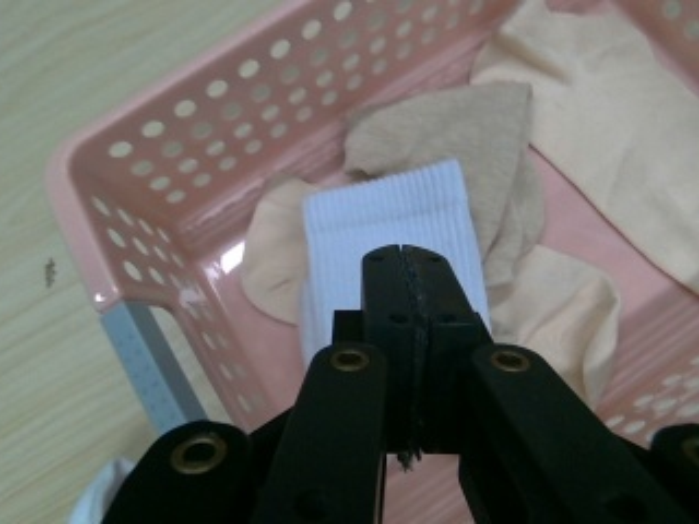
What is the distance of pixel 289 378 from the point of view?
0.751ft

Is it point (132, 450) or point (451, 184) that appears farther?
point (132, 450)

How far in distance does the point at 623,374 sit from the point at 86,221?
9.12 inches

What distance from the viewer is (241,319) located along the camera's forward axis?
0.778ft

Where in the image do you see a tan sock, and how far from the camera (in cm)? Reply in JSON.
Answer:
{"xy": [466, 136], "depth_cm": 21.6}

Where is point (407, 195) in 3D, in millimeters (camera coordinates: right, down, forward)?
(25, -28, 202)

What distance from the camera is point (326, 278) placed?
202 mm

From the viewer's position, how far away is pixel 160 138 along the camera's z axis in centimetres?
19.7

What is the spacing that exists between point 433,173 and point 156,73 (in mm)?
184

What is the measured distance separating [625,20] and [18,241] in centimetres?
35.1

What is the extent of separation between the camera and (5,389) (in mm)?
246

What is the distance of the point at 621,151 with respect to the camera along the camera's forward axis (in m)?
0.234

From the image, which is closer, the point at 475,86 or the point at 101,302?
the point at 101,302

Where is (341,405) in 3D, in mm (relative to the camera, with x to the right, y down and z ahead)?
(-1, 19, 63)

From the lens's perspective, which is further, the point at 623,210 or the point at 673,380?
the point at 623,210

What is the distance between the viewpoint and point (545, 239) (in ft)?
0.758

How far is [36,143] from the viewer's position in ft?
0.911

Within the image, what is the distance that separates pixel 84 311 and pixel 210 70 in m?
0.149
